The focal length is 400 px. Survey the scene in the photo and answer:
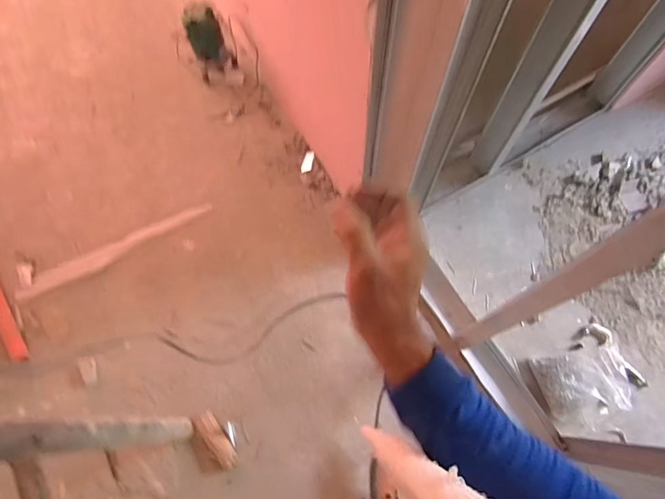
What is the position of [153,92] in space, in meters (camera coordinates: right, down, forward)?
(-0.493, -0.432, 1.140)

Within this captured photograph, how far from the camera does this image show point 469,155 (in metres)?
1.029

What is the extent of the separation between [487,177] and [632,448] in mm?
641

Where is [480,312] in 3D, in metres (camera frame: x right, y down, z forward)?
(0.344, 0.148, 0.923)

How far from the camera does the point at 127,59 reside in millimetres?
1173

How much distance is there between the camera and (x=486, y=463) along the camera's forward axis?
30.9 cm

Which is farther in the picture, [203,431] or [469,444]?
[203,431]

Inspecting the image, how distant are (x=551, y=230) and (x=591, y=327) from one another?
0.807 feet

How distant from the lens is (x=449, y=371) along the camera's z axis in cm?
34.2

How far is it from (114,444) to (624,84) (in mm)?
1329

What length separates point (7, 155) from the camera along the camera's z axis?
108.3cm

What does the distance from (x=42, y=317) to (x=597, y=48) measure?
59.13 inches

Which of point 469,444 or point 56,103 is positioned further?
point 56,103

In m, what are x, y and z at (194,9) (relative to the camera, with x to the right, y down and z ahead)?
(-0.339, -0.588, 1.019)

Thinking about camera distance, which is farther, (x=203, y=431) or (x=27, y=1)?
(x=27, y=1)

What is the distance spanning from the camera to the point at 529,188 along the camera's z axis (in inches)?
40.69

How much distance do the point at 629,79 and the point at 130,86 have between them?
1309 mm

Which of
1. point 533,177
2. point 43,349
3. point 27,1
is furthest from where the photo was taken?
point 27,1

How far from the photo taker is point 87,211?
102.9 centimetres

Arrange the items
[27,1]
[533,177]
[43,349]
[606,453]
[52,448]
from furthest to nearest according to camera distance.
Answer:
1. [27,1]
2. [533,177]
3. [43,349]
4. [606,453]
5. [52,448]

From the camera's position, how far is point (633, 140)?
1057 millimetres

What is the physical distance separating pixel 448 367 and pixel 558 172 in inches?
35.73

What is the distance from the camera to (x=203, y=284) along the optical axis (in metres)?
0.949
